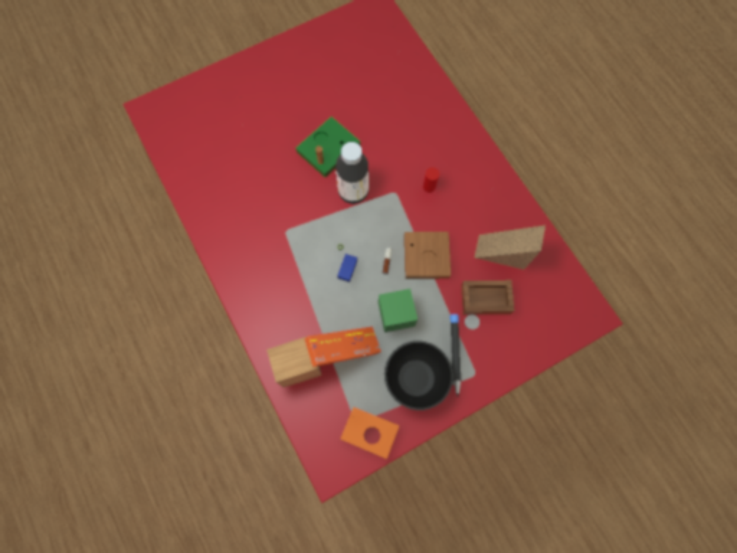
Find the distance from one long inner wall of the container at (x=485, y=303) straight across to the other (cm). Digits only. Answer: 3
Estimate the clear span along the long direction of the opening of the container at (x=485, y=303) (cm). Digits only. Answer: 6
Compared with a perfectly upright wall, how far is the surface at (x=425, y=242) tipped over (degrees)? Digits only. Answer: 89
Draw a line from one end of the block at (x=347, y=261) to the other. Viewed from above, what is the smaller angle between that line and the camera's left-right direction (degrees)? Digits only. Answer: 72
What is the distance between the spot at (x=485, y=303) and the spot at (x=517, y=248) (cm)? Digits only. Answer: 10
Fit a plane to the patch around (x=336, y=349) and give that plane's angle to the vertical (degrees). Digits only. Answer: 52
